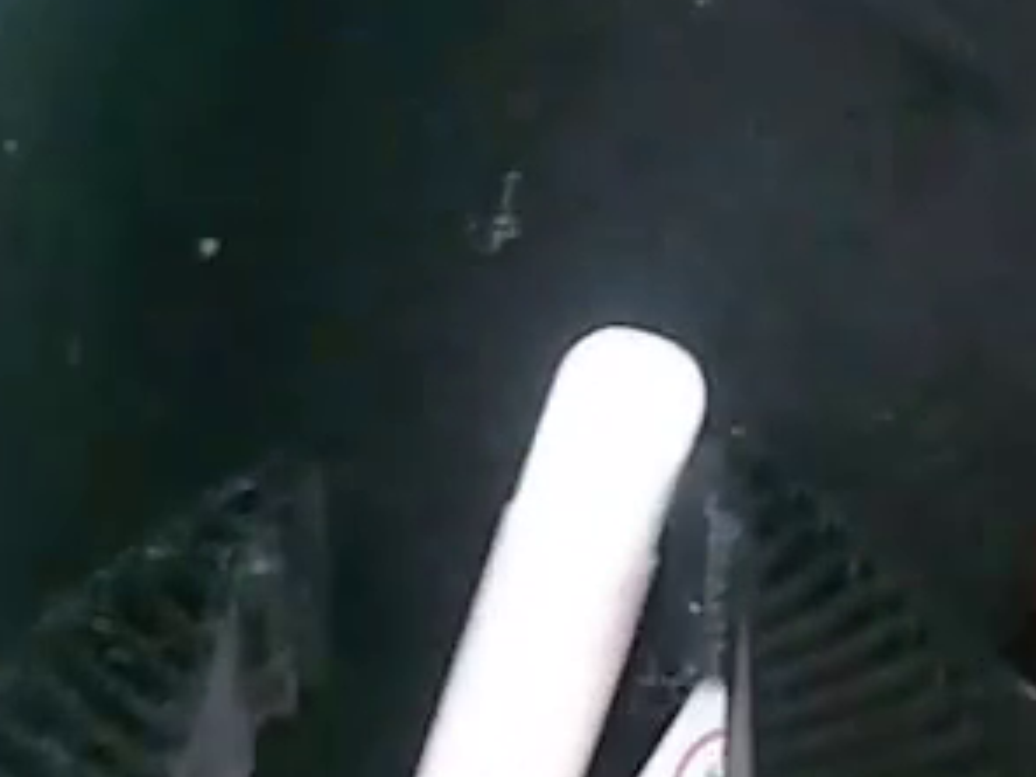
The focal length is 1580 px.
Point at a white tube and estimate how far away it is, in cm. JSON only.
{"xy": [575, 540], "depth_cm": 12.5}
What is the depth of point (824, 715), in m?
0.10
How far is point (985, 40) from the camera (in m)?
0.12
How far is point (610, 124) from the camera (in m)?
0.12
